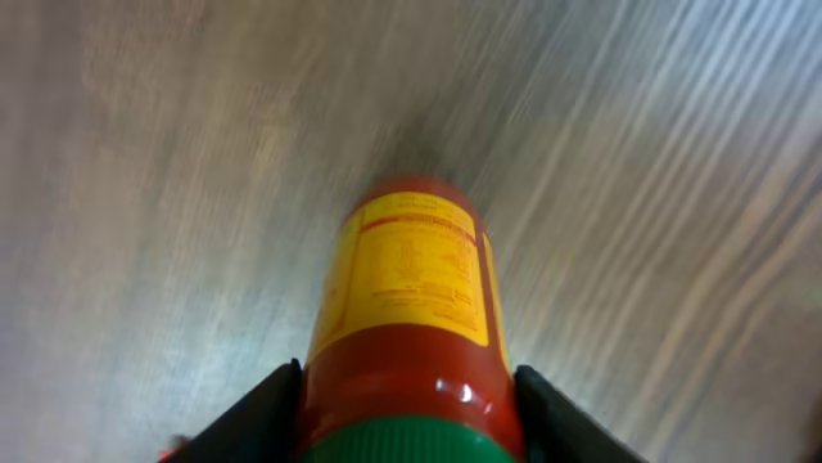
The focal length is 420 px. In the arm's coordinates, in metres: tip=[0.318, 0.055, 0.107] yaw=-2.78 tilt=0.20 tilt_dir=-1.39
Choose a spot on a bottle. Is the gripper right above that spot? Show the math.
Bottle: at (411, 296)
Going straight down, the gripper lands at: (399, 244)
Gap right in the picture ≈ 0.001 m
Gap up in the picture ≈ 0.023 m, after correcting for the viewing angle (in raw pixels, the point is below the landing spot)
Picture right, in the arm's axes = (cos(yaw), sin(yaw)) = (cos(-2.78), sin(-2.78)) = (-0.935, -0.354)
Picture up, in the arm's axes = (-sin(yaw), cos(yaw)) = (0.354, -0.935)
Move = gap right × picture right + gap up × picture up = 0.001 × (-0.935, -0.354) + 0.023 × (0.354, -0.935) = (0.007, -0.022) m
Goal = tip + move = (0.318, 0.055) + (0.007, -0.022) = (0.325, 0.033) m
Length of the move = √(0.007² + (-0.022)²) = 0.023 m
Lined up (within 0.02 m)? 0.023 ≥ 0.02, so no
